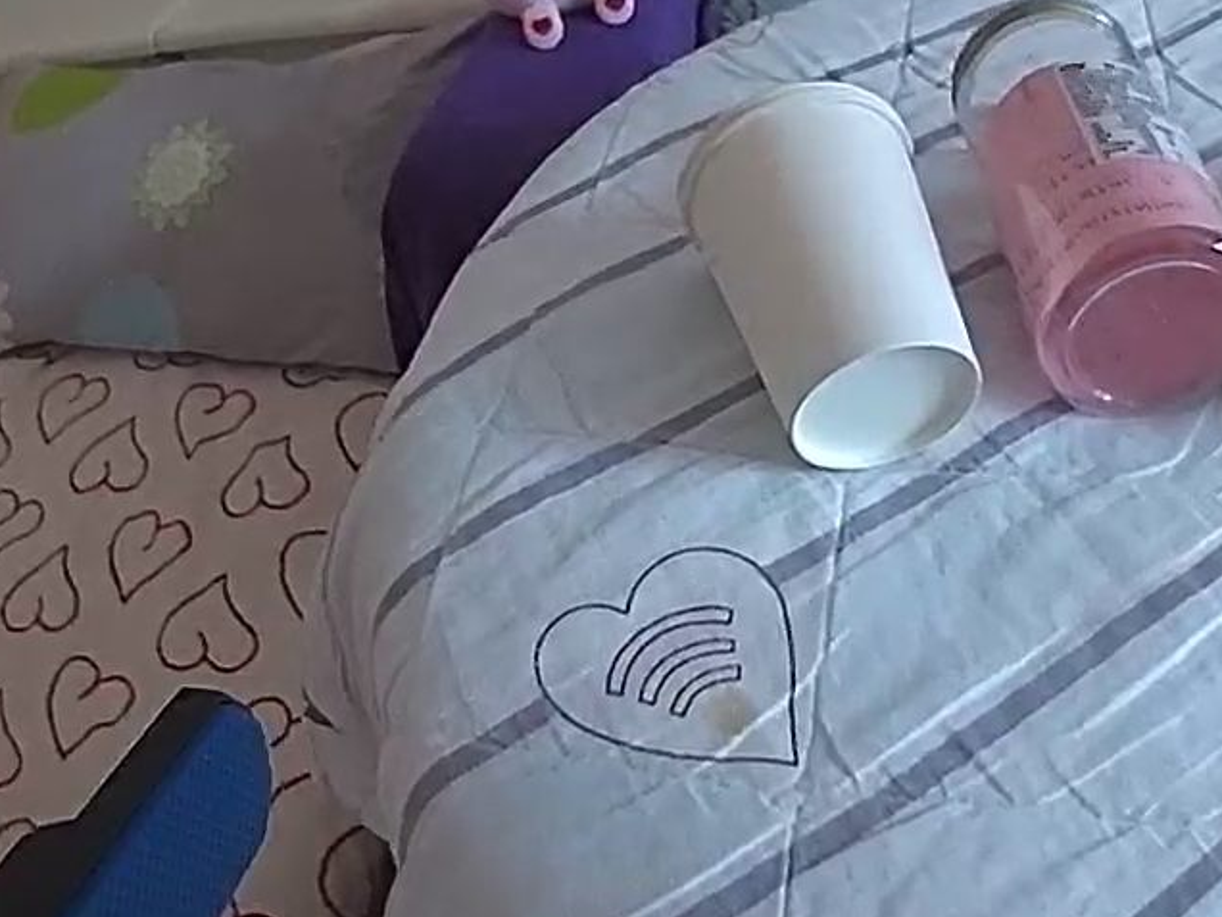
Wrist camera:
Which of the pink jar or the white paper cup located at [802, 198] would come nearer the other if slid leftward in the camera's view? The pink jar
In the picture, if the white paper cup slid a little to the right, would the sideways gap between the white paper cup and the pink jar widen? No
